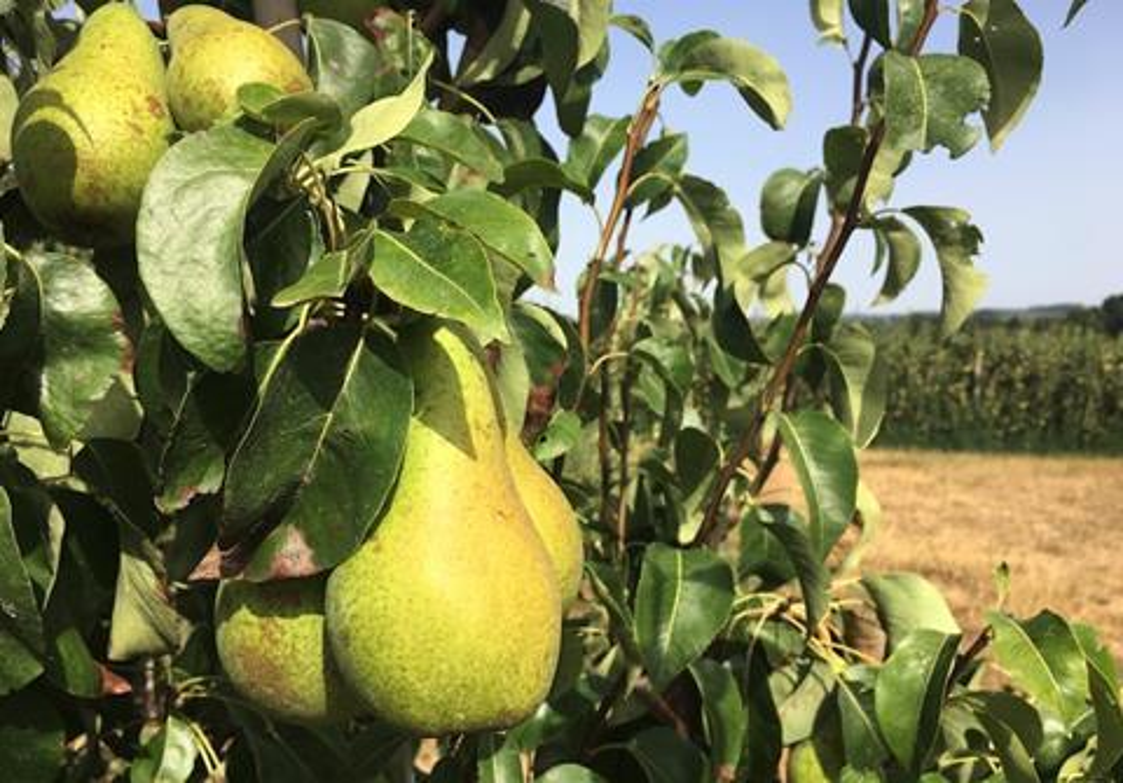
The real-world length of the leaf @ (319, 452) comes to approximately 7.4 cm.
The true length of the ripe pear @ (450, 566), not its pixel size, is 11.1 cm.
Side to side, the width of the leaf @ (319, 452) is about 4.2 cm.
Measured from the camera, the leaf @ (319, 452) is 49.2 cm away.
